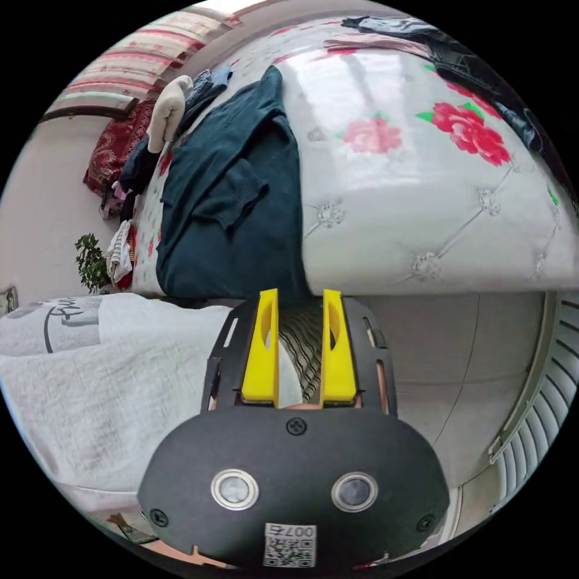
> Of the point at <398, 196> and the point at <266, 256>, which is a longer way from the camera?
Of the point at <398, 196> and the point at <266, 256>, the one with the larger depth is the point at <266, 256>.
> Of the point at <400, 192> and the point at <156, 193>, which is a longer way from the camera?
Of the point at <400, 192> and the point at <156, 193>, the one with the larger depth is the point at <156, 193>.
> Of the point at <199, 275> and the point at <364, 212>, which is a longer way from the camera?
Of the point at <199, 275> and the point at <364, 212>, the one with the larger depth is the point at <199, 275>.
> Tell me if the point at <420, 238> is beyond 7 centimeters from the camera.
Yes
> I'd like to know the distance between the point at <364, 212> and the point at <400, 192>. Measure in centimeters.
Measured in 3D, the distance from the point at <364, 212> to the point at <400, 192> is 5.5 centimeters.
> Please determine how far apart the point at <398, 196> and the point at <156, 193> are. Measure in centimeters.
The point at <156, 193> lies at a distance from the point at <398, 196> of about 101.3 centimeters.
> So how far is the point at <420, 238> from the point at <199, 275>? Measure in centimeters.
The vector from the point at <420, 238> to the point at <199, 275> has a length of 42.4 centimeters.
